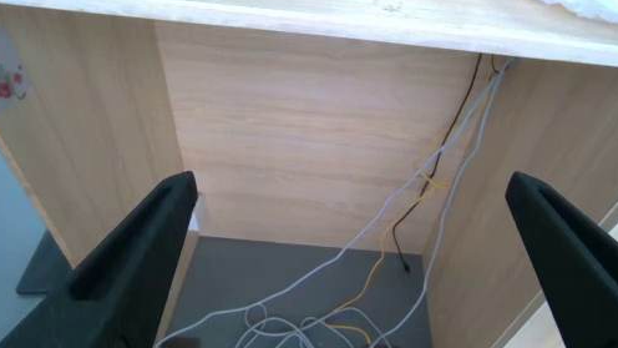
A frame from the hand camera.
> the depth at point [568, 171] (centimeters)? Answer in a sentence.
In camera coordinates, point [568, 171] has a depth of 63.7 cm.
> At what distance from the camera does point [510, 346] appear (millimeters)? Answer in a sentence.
Point [510, 346] lies at roughly 765 mm from the camera.
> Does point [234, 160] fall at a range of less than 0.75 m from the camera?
no
